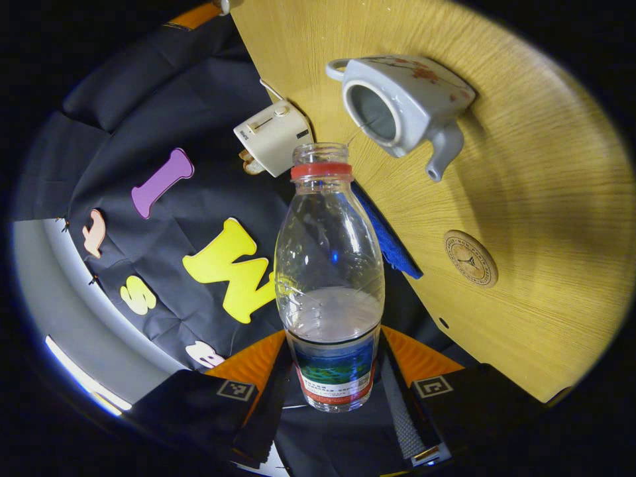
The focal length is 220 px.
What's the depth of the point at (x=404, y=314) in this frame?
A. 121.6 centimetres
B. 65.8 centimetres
B
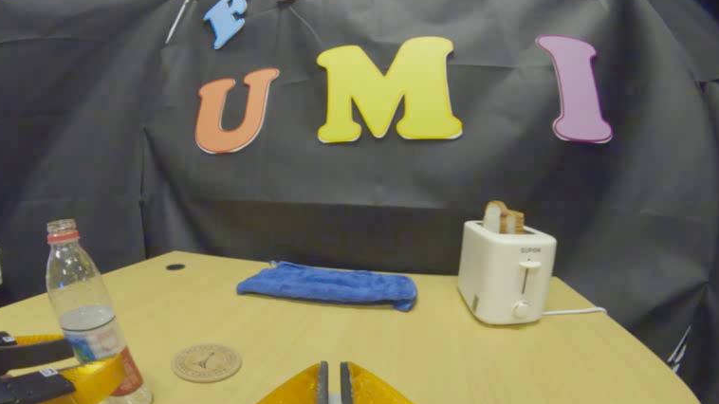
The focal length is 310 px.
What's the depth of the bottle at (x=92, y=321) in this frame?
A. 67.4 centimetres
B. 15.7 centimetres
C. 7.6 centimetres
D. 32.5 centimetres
B
